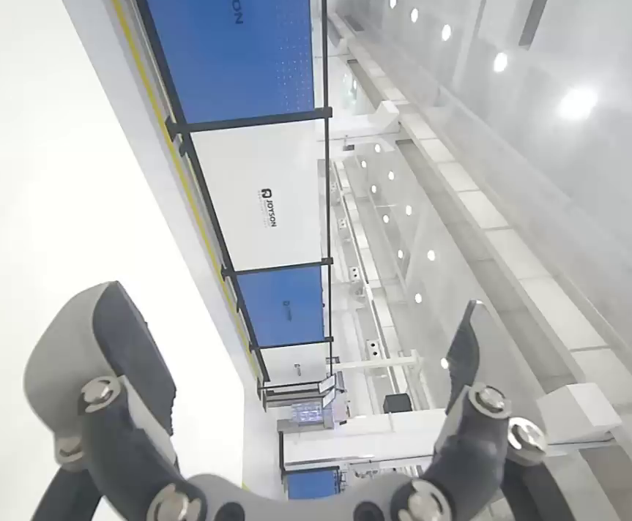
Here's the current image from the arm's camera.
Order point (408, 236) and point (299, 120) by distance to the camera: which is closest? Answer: point (299, 120)
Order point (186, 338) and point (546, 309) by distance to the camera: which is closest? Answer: point (186, 338)
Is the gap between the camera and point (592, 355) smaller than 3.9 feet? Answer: No
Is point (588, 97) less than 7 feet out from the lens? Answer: No
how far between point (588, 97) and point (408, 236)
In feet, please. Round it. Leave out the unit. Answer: 10
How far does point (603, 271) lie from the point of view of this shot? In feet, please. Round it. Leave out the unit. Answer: 10
